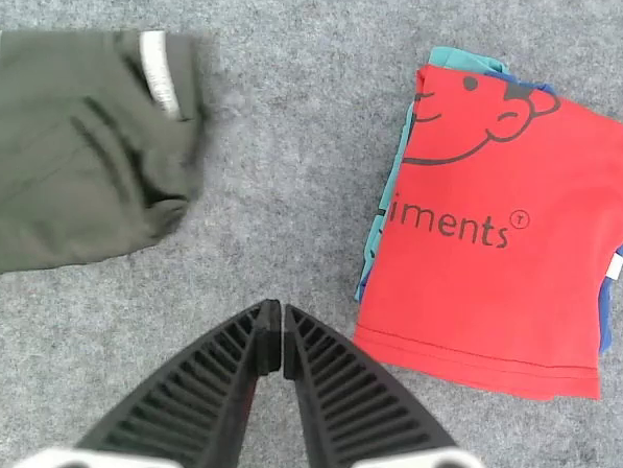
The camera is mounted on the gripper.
<question>Tell me how far into the scene the red shirt at (x=490, y=248) sits, measured from the camera.</question>
<answer>27.3 centimeters</answer>
<question>Please report the distance between the lens and the spot at pixel (x=431, y=312).</question>
<answer>26.5 centimeters</answer>
<question>Depth-wise, the spot at pixel (x=193, y=13) or the spot at pixel (x=229, y=353): which comes first?</question>
<answer>the spot at pixel (x=229, y=353)</answer>
<question>the spot at pixel (x=247, y=459) further than 68 centimeters from cam
Write 1 for yes and 0 for no.</question>
<answer>0</answer>
<question>what depth is the spot at pixel (x=608, y=141) at</question>
<answer>27.7 centimeters</answer>
